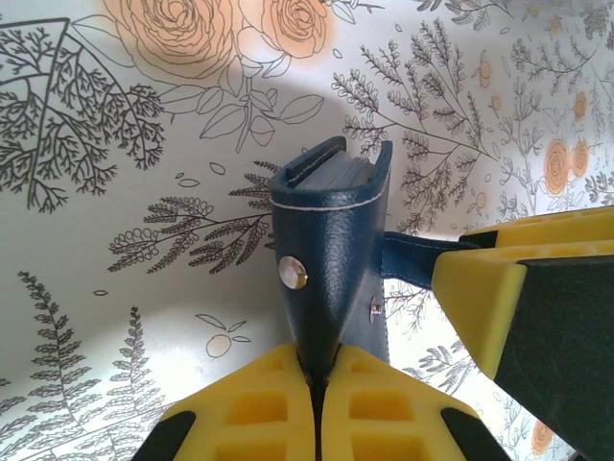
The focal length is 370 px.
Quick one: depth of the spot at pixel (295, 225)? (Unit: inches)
2.7 inches
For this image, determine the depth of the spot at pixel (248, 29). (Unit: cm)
12.0 centimetres
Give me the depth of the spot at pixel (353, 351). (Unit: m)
0.086 metres
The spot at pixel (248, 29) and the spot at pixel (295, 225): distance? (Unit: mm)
84 millimetres
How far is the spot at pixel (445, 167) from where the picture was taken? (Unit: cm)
18.6 centimetres
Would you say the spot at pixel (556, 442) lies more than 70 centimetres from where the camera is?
no
